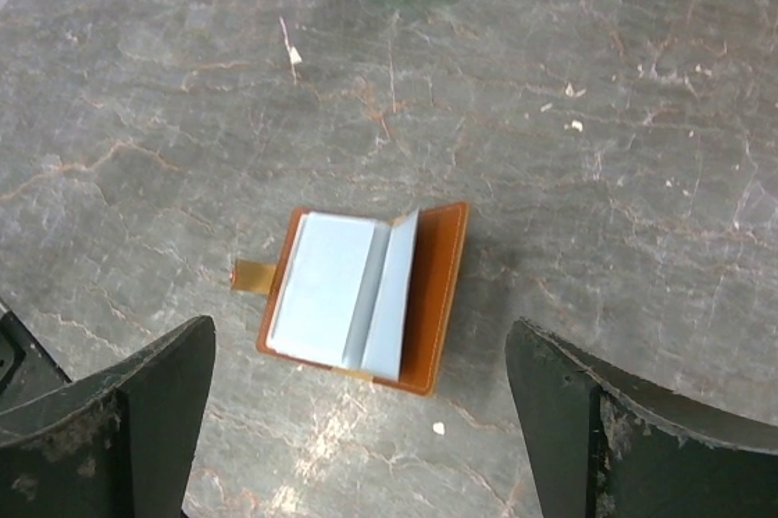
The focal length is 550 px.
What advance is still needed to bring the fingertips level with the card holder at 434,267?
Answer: 10 cm.
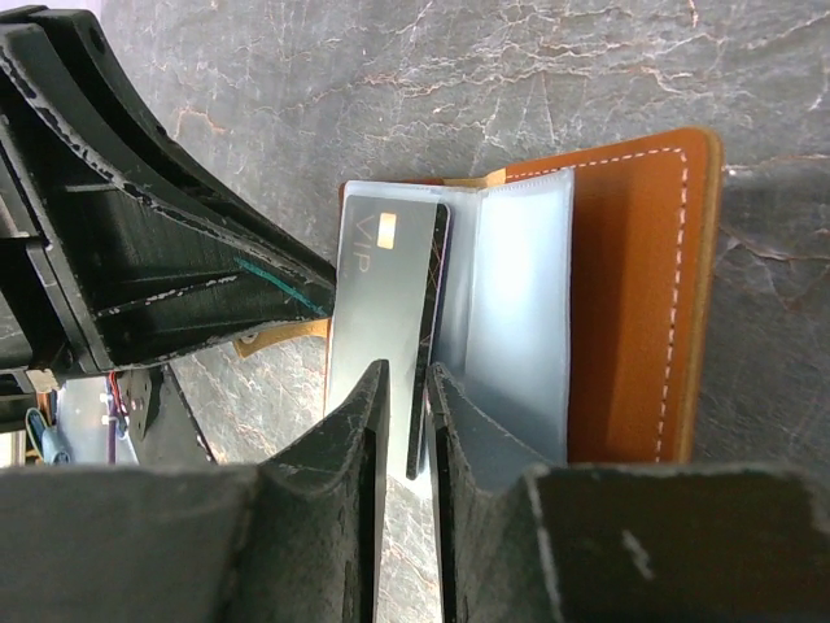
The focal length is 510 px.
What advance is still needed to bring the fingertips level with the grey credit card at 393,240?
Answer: 4 cm.
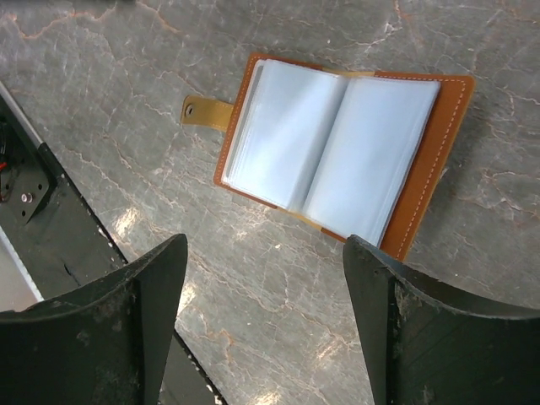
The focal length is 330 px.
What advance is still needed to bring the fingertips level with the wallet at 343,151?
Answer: 7 cm.
